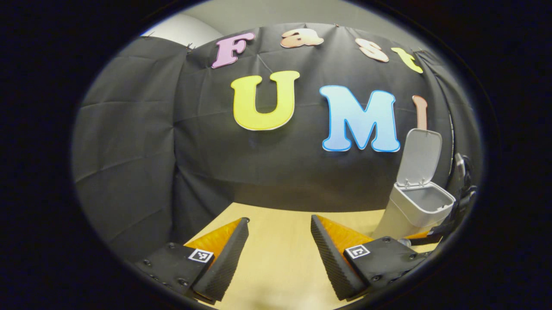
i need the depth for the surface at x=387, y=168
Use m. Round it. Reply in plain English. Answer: The surface at x=387, y=168 sits 0.50 m from the camera.
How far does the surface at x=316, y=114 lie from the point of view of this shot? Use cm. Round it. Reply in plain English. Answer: Along the camera's viewing axis, the surface at x=316, y=114 is 56 cm out.
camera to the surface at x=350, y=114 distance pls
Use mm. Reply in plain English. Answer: The depth of the surface at x=350, y=114 is 511 mm.
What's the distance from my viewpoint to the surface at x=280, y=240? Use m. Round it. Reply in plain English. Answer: The estimated depth of the surface at x=280, y=240 from the camera is 0.50 m.
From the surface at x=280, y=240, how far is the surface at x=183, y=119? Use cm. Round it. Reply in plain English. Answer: From the surface at x=280, y=240 to the surface at x=183, y=119 it is 96 cm.
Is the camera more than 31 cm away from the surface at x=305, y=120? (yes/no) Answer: Yes
